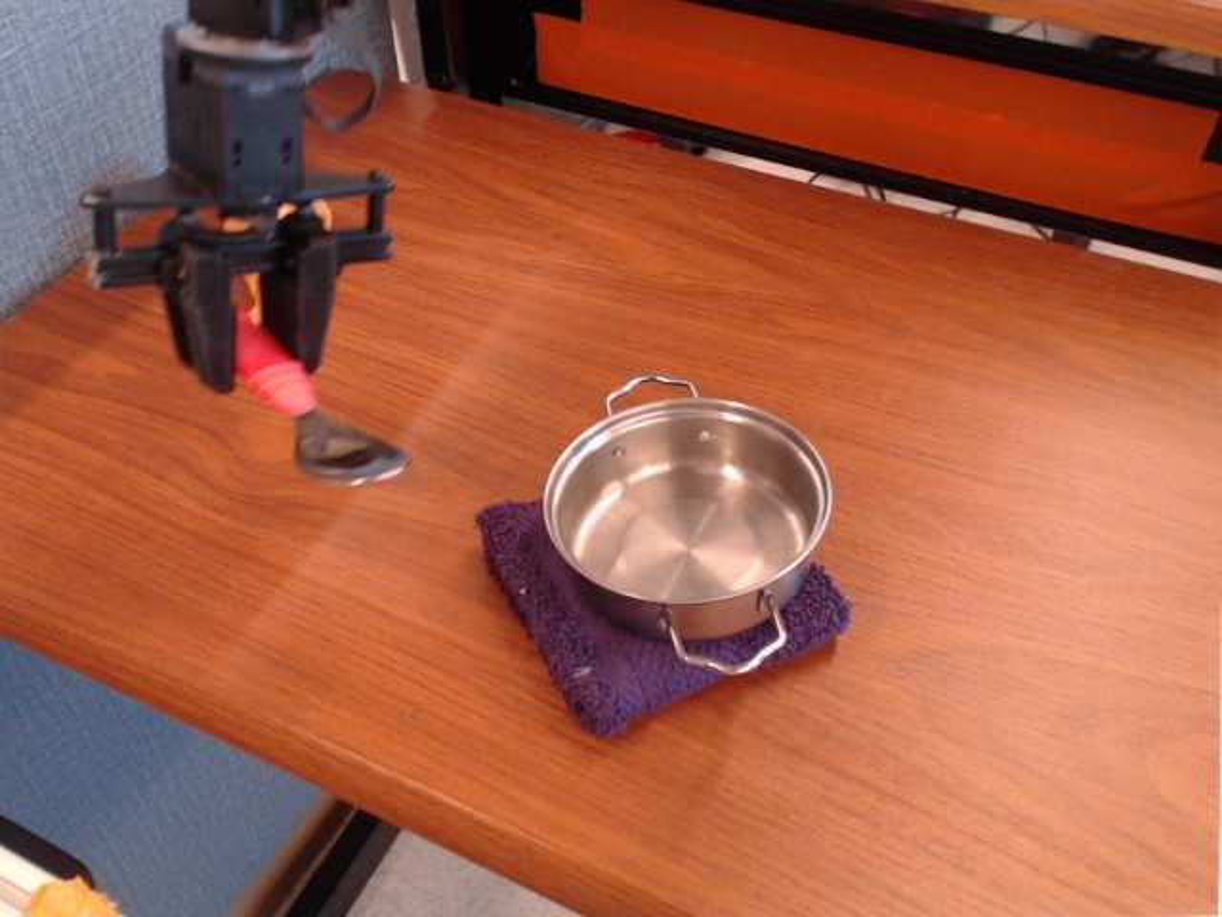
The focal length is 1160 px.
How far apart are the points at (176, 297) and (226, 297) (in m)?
0.016
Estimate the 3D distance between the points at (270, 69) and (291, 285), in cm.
7.9
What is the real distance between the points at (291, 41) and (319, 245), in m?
0.064
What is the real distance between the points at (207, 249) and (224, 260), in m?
0.006
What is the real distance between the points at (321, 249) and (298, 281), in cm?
1.5
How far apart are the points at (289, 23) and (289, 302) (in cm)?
9.3
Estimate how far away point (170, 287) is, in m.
0.374
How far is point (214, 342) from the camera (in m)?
0.375
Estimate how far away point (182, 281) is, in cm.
36.4
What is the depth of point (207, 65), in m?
0.345
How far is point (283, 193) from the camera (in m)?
0.369
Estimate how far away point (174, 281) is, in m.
0.370
